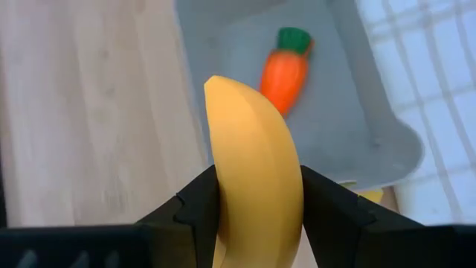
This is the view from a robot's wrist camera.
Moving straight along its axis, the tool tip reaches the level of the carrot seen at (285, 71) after 112 mm.
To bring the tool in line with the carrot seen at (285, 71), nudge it right.
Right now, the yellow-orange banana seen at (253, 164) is 33 mm from the gripper tips.
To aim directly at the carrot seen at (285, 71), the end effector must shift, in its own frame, up.
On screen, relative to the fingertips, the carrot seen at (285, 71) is higher.
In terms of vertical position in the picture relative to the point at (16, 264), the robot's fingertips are further up.
